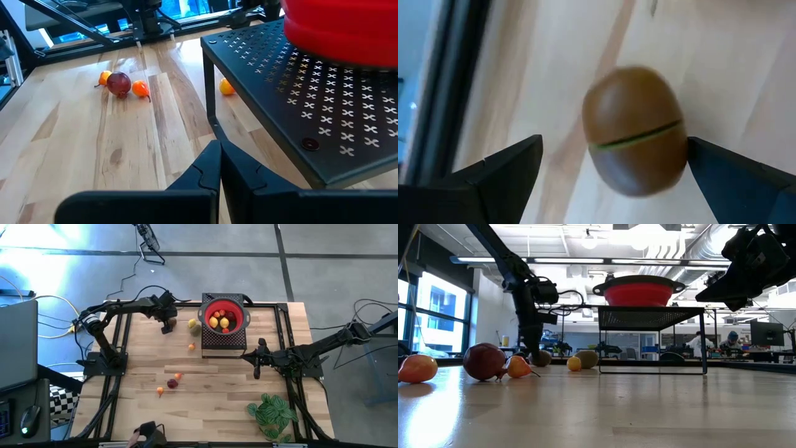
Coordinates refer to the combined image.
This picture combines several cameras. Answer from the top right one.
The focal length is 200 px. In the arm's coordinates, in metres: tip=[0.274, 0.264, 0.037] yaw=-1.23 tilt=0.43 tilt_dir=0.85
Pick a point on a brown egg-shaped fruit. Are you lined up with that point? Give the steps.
Brown egg-shaped fruit: at (634, 130)
Going straight down, the gripper lands at: (617, 148)
Error right in the picture ≈ 0.010 m
Error up in the picture ≈ 0.010 m
Picture right, in the arm's axes = (cos(yaw), sin(yaw)) = (cos(-1.23), sin(-1.23)) = (0.334, -0.942)
Picture up, in the arm's axes = (-sin(yaw), cos(yaw)) = (0.942, 0.334)
Move = error right × picture right + error up × picture up = 0.010 × (0.334, -0.942) + 0.010 × (0.942, 0.334) = (0.013, -0.006) m
New position = tip + move = (0.274, 0.264) + (0.013, -0.006) = (0.287, 0.258) m
Length of the move = √(0.013² + (-0.006)²) = 0.014 m
Lined up (within 0.02 m)? 0.014 < 0.02, so yes
